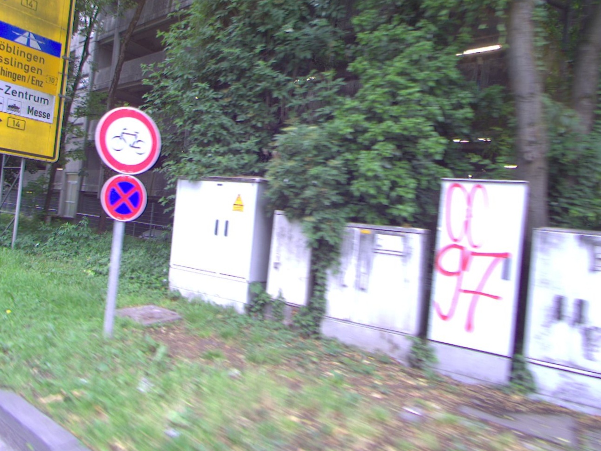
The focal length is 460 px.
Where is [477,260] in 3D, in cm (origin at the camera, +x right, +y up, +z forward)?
(178, -33, 472)

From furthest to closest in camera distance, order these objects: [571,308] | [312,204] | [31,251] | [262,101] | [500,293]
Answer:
[31,251] → [262,101] → [312,204] → [500,293] → [571,308]

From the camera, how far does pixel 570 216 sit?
5285mm

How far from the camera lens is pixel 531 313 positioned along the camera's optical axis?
450cm

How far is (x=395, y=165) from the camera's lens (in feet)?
19.3

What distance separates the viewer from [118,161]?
4.10 meters

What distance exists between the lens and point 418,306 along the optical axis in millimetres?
4998

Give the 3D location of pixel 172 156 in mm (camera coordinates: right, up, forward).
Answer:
(-2292, 1184, 8145)

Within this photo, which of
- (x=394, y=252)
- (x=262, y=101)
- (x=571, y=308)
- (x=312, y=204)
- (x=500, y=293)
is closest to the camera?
(x=571, y=308)

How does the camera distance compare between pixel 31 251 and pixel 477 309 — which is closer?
pixel 477 309

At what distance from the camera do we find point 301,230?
5707 mm

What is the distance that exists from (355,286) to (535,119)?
2.57m

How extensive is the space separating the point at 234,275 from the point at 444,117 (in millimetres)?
3280

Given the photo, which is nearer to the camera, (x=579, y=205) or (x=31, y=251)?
(x=579, y=205)

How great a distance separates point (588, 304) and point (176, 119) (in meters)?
6.20

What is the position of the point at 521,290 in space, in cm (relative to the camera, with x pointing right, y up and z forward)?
(243, -69, 516)

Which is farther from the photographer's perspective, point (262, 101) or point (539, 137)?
point (262, 101)

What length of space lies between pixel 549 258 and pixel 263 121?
4163 millimetres

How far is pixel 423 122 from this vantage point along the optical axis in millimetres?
5019

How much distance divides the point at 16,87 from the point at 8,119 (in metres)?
0.69

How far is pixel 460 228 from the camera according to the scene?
4.81m

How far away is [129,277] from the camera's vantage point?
7.25m

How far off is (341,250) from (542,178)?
225cm
